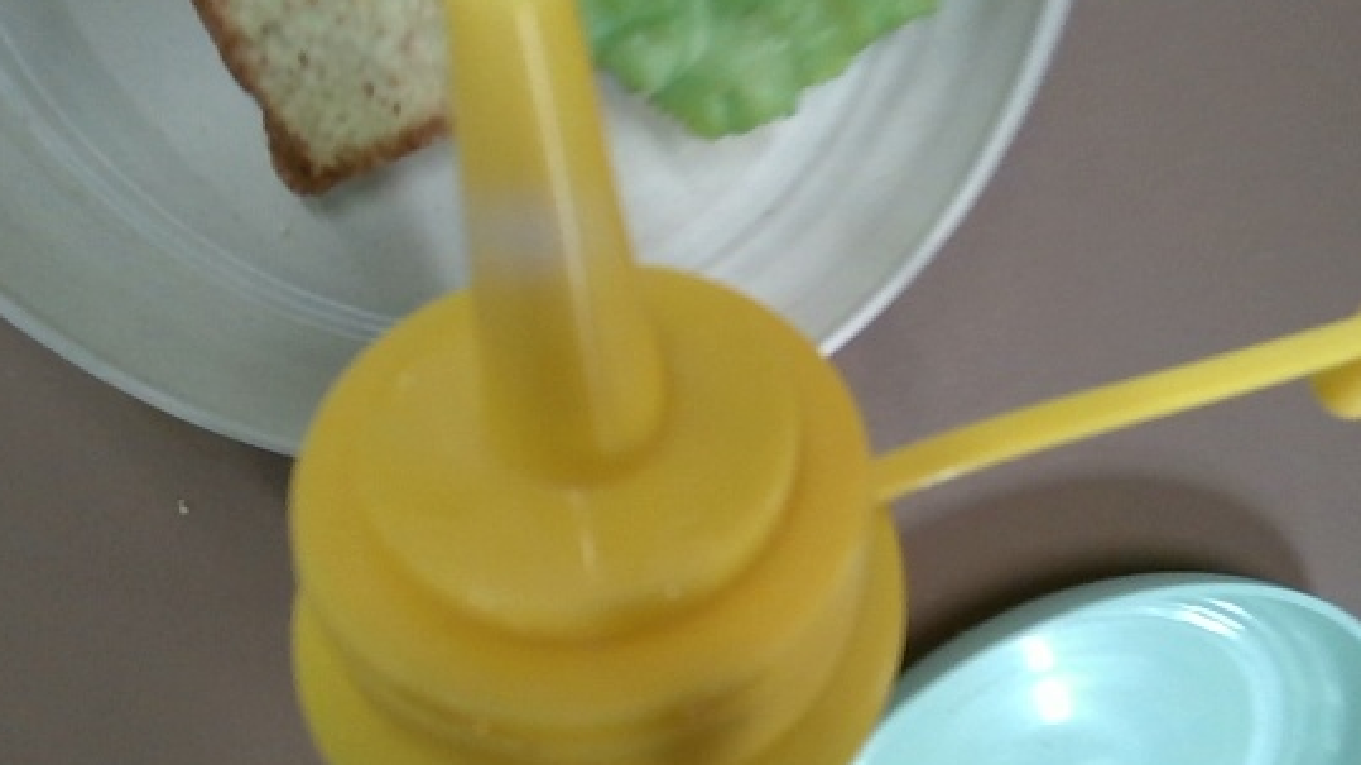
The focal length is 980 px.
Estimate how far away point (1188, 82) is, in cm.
20.2
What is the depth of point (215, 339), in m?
0.174
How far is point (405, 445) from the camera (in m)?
0.068
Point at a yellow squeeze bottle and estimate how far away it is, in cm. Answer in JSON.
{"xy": [599, 614], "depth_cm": 6.4}
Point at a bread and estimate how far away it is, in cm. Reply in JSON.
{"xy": [319, 16], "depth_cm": 14.5}
